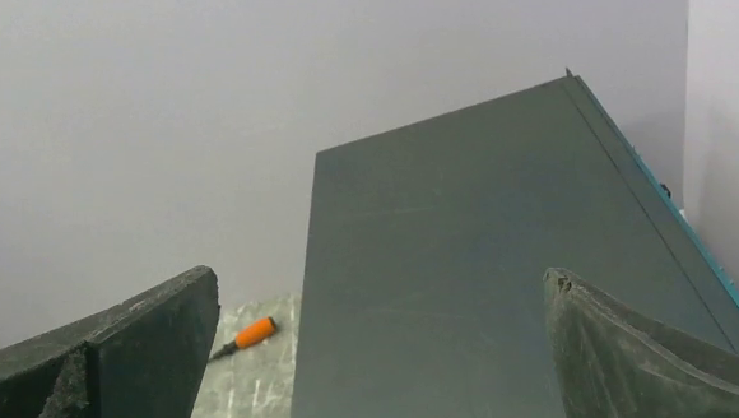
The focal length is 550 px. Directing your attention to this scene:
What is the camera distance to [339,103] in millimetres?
712

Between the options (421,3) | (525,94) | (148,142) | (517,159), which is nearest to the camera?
(517,159)

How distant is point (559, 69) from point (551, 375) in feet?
1.514

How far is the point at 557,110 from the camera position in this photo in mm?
520

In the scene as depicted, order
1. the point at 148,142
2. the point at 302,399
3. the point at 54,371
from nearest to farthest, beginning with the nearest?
the point at 54,371 → the point at 302,399 → the point at 148,142

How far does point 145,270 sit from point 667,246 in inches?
30.95

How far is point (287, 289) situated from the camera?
928 mm

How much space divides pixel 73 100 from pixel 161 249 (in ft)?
0.858

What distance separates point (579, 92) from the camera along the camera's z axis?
0.530 meters

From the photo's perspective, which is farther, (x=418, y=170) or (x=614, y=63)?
(x=614, y=63)

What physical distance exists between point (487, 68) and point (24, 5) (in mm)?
541

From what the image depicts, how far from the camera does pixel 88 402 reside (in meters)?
0.091

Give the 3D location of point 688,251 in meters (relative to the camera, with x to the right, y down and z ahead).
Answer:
(0.209, 0.028, 0.350)

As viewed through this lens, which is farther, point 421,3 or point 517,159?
point 421,3

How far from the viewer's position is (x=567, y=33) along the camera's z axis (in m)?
0.644

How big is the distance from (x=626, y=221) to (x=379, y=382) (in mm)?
209

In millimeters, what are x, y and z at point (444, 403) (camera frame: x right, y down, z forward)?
(46, 118, 333)

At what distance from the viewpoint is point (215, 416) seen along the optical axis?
78.6cm

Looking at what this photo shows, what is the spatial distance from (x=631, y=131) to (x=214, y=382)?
2.279 ft

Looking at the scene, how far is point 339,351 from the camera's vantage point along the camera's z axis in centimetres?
39.1

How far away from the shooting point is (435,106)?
0.710 m

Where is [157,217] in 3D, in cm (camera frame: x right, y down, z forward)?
(-31.4, 1.2, 83.7)

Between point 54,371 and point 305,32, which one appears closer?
point 54,371
